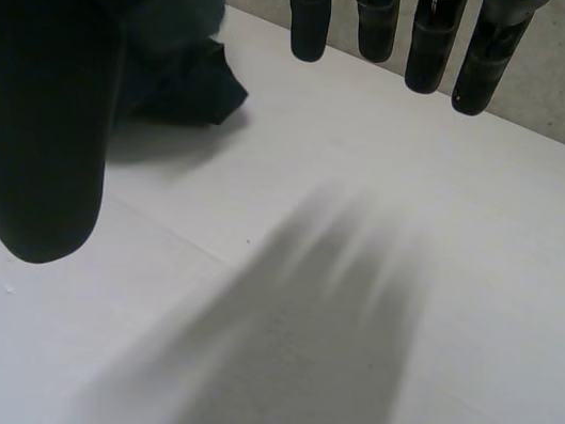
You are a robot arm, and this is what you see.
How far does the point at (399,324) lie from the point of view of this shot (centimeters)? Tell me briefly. Along the camera's viewing axis, the point at (399,324) is 35.9 centimeters out.
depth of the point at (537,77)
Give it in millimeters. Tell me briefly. The point at (537,77) lies at roughly 576 millimeters from the camera.
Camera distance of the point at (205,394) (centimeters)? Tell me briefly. The range from the camera to the point at (205,394) is 29.4 centimeters.
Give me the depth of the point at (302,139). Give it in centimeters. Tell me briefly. Looking through the camera, the point at (302,139) is about 48.8 centimeters away.
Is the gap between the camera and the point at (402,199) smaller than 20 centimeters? no
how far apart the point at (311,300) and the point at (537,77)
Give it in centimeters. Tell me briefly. distance from the point at (311,300) to the point at (537,77) is roughly 48.0 centimeters
